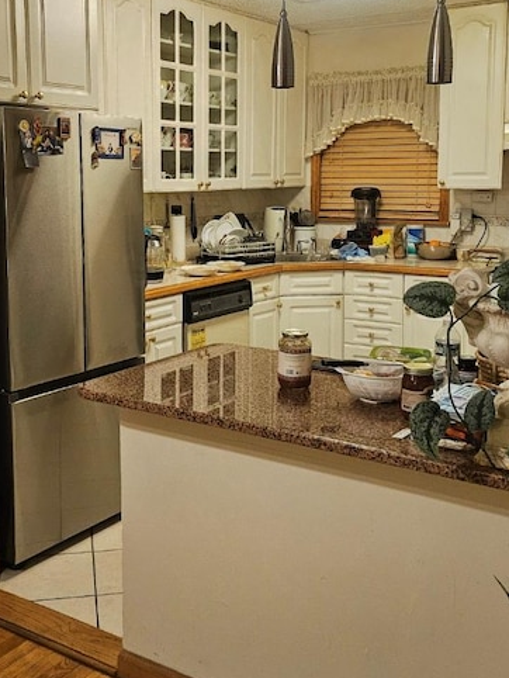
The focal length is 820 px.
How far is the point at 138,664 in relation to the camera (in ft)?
7.98

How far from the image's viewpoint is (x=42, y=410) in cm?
308

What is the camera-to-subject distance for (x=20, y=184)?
2825mm

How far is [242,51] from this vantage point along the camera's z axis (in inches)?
193

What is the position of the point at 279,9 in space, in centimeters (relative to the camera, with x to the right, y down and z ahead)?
(15, -198, 475)

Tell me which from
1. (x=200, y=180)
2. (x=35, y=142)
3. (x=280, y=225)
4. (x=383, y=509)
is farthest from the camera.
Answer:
(x=280, y=225)

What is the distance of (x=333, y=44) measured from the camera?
5.47m

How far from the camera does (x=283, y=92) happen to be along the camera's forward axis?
530cm

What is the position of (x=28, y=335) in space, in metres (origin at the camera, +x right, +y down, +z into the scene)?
(-0.83, -0.01, 2.96)

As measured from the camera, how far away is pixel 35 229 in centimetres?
291

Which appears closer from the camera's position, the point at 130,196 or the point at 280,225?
the point at 130,196

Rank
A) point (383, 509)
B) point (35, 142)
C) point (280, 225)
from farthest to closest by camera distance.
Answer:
point (280, 225), point (35, 142), point (383, 509)

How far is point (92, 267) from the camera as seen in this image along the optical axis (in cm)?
318

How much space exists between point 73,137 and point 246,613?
1788 mm

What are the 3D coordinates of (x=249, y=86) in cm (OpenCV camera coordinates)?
(-3, -158, 499)

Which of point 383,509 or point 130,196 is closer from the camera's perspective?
point 383,509

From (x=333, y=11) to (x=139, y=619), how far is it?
3805 millimetres

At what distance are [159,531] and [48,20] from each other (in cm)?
199

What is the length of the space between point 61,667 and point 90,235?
4.97 ft

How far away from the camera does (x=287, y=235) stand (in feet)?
18.7

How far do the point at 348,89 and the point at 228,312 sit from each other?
201 centimetres

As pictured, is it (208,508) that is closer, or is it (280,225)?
(208,508)

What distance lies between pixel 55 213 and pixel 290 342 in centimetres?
124
